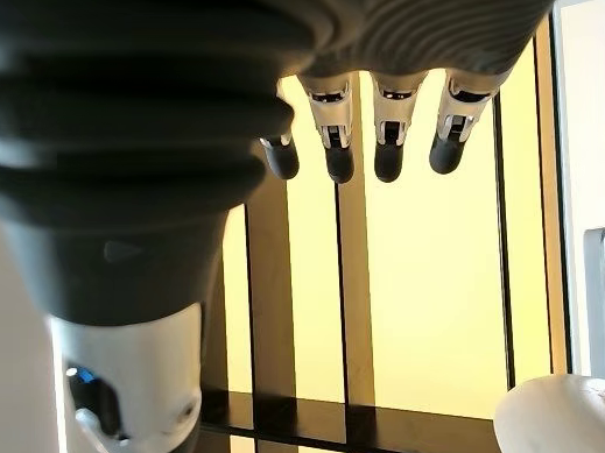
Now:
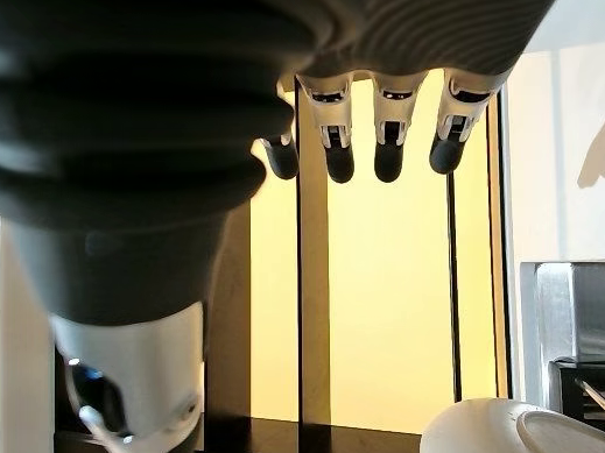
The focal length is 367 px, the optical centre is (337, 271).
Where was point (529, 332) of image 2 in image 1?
[595, 308]
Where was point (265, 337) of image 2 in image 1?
[308, 320]
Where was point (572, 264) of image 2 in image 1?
out of view
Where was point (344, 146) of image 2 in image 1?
on the gripper
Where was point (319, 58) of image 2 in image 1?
on the gripper
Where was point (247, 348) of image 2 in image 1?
[291, 331]
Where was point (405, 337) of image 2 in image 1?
[451, 318]
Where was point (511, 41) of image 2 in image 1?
on the gripper
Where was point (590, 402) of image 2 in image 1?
out of view
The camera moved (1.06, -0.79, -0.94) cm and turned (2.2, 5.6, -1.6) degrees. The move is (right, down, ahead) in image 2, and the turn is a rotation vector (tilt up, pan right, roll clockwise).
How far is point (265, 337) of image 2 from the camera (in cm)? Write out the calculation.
Same point in image 1: (308, 320)
Lens distortion: small
With the camera's turn undone = (308, 320) rotated by (-2.2, -5.6, 1.6) degrees = (270, 334)
Parallax in x = 270 - 265 = 5 px, too small to triangulate
Depth by eye ≈ 74.1 cm
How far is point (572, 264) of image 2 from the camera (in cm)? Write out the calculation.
Same point in image 1: out of view, so can't triangulate
Depth by eye ≈ 34.2 cm
